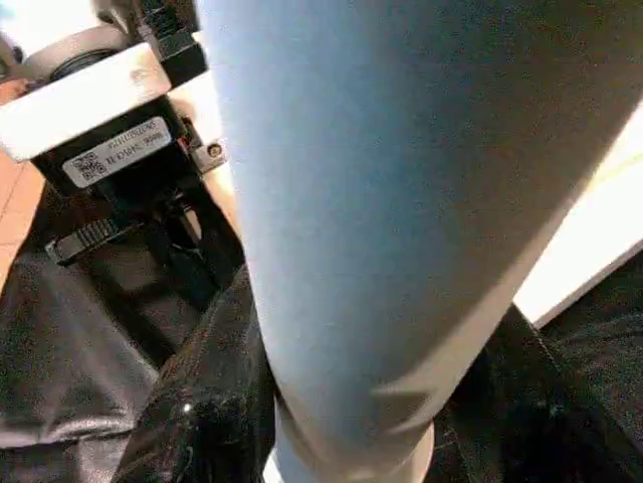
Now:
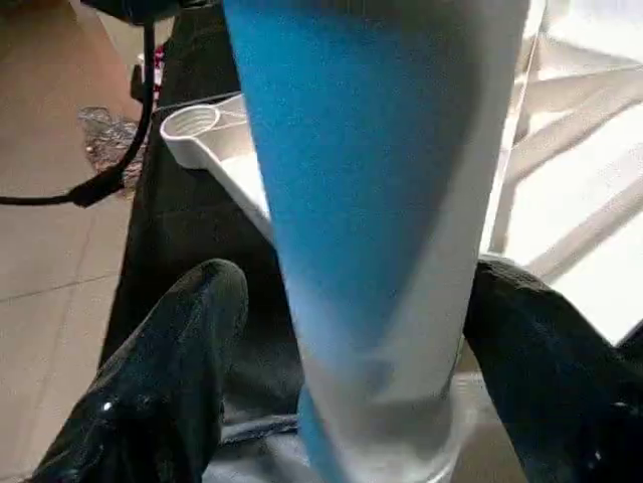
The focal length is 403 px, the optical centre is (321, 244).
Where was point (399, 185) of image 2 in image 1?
moved
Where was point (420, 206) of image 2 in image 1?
moved
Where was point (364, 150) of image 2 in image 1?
moved
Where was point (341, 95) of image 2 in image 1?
moved
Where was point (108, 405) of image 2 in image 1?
on the gripper
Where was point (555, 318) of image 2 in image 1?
on the gripper
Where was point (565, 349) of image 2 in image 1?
on the gripper
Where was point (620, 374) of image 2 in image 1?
on the gripper
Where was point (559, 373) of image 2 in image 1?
on the gripper
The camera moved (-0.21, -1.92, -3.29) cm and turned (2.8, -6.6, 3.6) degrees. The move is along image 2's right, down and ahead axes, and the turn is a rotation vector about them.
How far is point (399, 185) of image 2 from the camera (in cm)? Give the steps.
Same point in image 1: it moved, so can't triangulate
Estimated depth ≈ 5.8 cm
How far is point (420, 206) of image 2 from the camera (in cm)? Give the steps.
Same point in image 1: it moved, so can't triangulate
Estimated depth ≈ 6.1 cm
